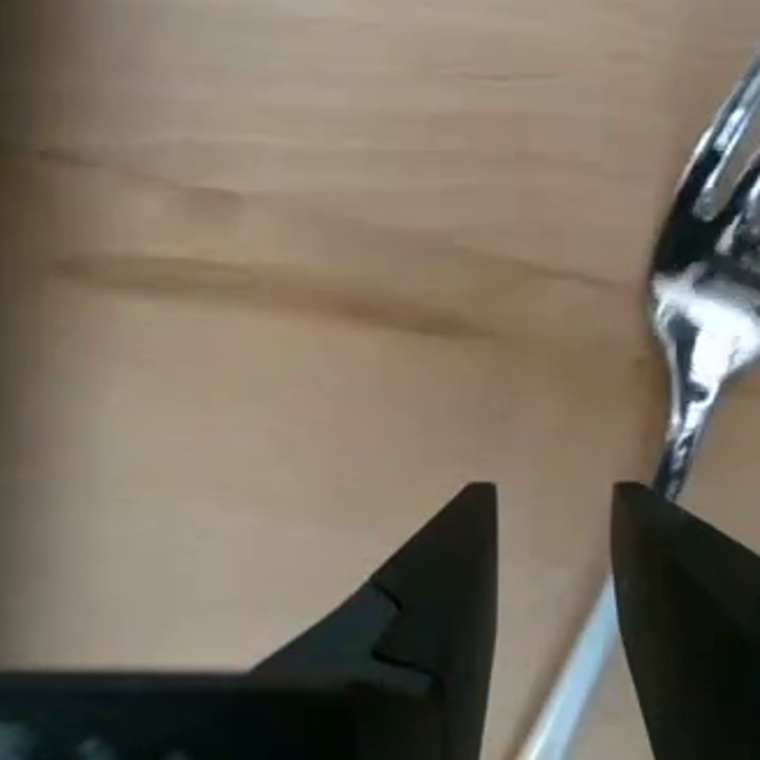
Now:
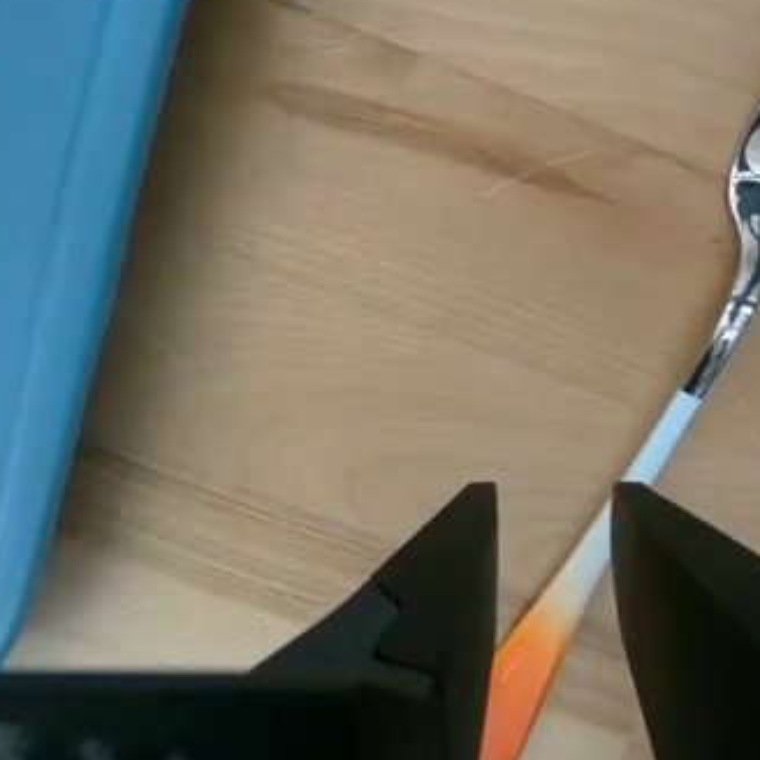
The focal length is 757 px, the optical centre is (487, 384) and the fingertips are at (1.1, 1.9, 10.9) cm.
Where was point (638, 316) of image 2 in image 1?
[566, 461]
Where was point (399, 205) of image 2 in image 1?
[255, 376]
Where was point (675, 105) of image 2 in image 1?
[570, 214]
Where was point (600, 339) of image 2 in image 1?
[523, 494]
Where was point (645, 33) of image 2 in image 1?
[519, 135]
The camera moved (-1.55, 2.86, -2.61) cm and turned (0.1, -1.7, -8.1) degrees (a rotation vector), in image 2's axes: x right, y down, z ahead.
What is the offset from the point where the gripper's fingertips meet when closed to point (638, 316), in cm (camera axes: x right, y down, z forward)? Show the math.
In image 1: (566, 461)
Lens distortion: small
Without the rotation = (566, 461) rotated by (-0.1, 1.7, 8.1) degrees = (577, 475)
Disparity in y = 475 − 316 = 159 px
Pixels from centre = 475 − 384 = 91 px
Depth = (focal length × move down − pixels from centre × move ahead) ÷ disparity = (757 × 2.86 − 91 × (-2.61)) ÷ 159 = (2165.02 − (-237.51)) ÷ 159 = 2402.53 ÷ 159 = 15.1 cm
Right of the camera = (x − centre x) × depth ÷ focal length = (638 − 487) × 15.1 ÷ 757 = 3.0 cm
Down from the camera = (y − centre y) × depth ÷ focal length = (316 − 384) × 15.1 ÷ 757 = -1.4 cm
From the fingertips = (right, down, depth) − fingertips = (3.0, -1.4, 15.1) − (1.1, 1.9, 10.9) = (1.9, -3.3, 4.2) cm
Between the fingers? no
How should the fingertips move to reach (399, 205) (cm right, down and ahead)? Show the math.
In image 1: (255, 376)
Lens distortion: small
Without the rotation = (255, 376) rotated by (-0.1, 1.7, 8.1) degrees = (283, 347)
Disparity in y = 347 − 205 = 142 px
Pixels from centre = 347 − 384 = -37 px
Depth = (focal length × move down − pixels from centre × move ahead) ÷ disparity = (757 × 2.86 − (-37) × (-2.61)) ÷ 142 = (2165.02 − 96.57) ÷ 142 = 2068.45 ÷ 142 = 14.6 cm
Right of the camera = (x − centre x) × depth ÷ focal length = (399 − 487) × 14.6 ÷ 757 = -1.7 cm
Down from the camera = (y − centre y) × depth ÷ focal length = (205 − 384) × 14.6 ÷ 757 = -3.5 cm
From the fingertips = (right, down, depth) − fingertips = (-1.7, -3.5, 14.6) − (1.1, 1.9, 10.9) = (-2.8, -5.4, 3.7) cm
Between the fingers? no
